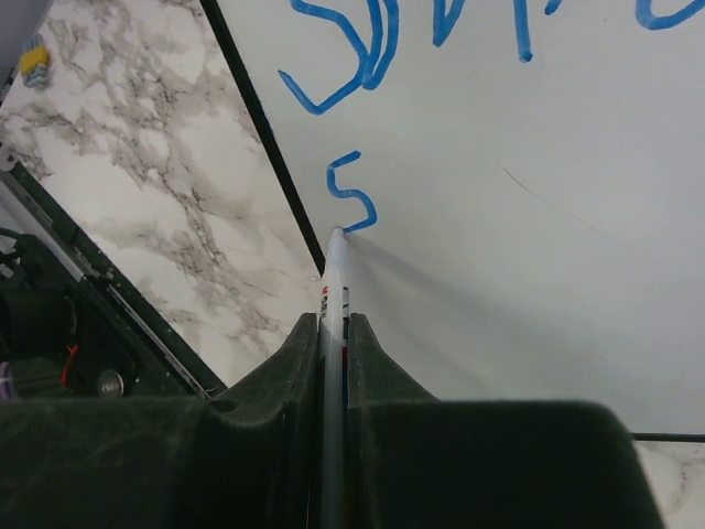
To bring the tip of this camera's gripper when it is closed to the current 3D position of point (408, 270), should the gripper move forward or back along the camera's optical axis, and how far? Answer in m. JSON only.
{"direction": "forward", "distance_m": 0.042}

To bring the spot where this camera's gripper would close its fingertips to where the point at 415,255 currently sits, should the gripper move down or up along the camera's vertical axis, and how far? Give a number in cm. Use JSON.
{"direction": "up", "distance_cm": 2.5}

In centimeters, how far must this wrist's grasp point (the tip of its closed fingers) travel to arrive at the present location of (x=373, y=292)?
5.6

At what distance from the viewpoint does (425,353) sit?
0.731ft

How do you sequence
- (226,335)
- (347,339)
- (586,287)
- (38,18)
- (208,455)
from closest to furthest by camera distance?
(208,455) → (347,339) → (586,287) → (226,335) → (38,18)

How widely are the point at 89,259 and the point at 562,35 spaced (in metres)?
0.438

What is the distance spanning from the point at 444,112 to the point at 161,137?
12.39 inches

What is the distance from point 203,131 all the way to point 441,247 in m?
0.267

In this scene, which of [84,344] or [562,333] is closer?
[562,333]

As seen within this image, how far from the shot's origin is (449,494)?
0.030 metres

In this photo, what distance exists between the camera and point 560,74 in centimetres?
12.9

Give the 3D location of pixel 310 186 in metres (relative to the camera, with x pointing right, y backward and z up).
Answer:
(-0.018, -0.172, 0.032)

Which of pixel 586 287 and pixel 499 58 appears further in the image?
pixel 586 287

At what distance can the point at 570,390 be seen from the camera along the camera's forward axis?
21.8 cm

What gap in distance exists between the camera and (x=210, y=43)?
0.363 m

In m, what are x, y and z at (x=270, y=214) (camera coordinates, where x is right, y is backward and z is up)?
(-0.066, -0.335, 0.041)

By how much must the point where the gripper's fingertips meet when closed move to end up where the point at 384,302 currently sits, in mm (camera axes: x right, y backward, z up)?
(20, -57, 3)

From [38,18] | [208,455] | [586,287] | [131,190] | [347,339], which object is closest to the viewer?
[208,455]

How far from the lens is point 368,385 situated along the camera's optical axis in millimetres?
85

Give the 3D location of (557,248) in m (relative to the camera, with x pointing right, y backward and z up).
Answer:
(0.079, -0.168, 0.007)

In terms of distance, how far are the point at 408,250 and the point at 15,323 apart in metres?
0.347

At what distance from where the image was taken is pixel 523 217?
0.535ft

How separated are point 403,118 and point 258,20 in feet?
0.183

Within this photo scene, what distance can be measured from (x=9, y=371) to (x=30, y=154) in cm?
22.3

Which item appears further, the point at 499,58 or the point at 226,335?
the point at 226,335

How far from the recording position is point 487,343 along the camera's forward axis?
210 millimetres

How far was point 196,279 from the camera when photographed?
0.358 m
